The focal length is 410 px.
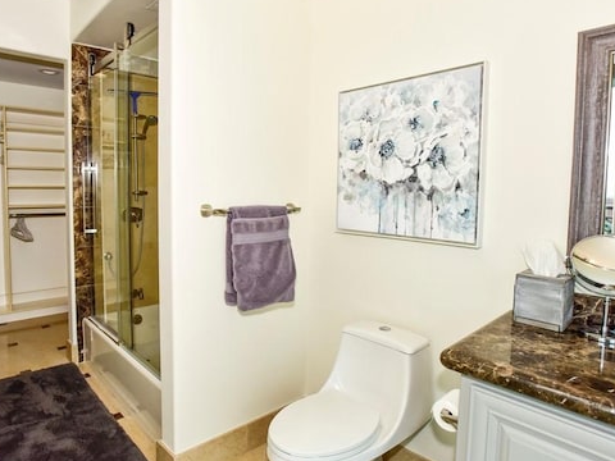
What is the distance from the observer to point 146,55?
85.0 inches

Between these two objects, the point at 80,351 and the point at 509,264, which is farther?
the point at 80,351

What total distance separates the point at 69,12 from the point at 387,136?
2.38 metres

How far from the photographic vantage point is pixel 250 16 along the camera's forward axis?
193 cm

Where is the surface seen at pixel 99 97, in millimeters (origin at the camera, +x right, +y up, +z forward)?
(-1474, 938, 2753)

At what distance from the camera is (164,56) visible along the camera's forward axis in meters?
1.71

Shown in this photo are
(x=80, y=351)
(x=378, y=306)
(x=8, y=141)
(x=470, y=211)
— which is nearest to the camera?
(x=470, y=211)

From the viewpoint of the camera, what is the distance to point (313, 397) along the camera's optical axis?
6.06 ft

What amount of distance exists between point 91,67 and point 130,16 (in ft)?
2.39

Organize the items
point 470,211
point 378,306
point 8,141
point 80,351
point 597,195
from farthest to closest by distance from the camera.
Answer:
point 8,141, point 80,351, point 378,306, point 470,211, point 597,195

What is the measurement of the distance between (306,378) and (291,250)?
2.64 feet

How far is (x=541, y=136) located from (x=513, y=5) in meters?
0.50

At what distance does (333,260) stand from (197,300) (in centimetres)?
76

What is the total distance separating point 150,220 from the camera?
2.32 metres

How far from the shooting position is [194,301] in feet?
6.05

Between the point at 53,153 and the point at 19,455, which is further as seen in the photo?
the point at 53,153

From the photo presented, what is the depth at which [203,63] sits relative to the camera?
5.78 ft

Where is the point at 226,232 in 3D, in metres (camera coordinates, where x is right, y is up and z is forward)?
(-0.39, -0.01, 1.93)

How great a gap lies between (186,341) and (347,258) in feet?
2.95

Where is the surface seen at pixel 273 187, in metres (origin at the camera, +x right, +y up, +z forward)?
(-0.18, 0.23, 2.14)

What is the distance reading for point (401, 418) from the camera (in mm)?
1702

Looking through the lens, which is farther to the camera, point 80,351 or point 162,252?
point 80,351

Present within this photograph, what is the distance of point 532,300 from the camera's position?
144cm
